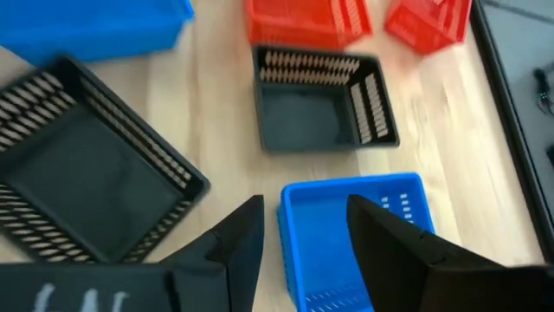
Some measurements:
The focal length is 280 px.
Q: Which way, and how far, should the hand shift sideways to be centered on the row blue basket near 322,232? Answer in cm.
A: 3.3 right
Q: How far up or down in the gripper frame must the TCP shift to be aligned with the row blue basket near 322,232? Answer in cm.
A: 12.1 down
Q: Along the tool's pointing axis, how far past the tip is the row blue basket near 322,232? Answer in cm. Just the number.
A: 15.4
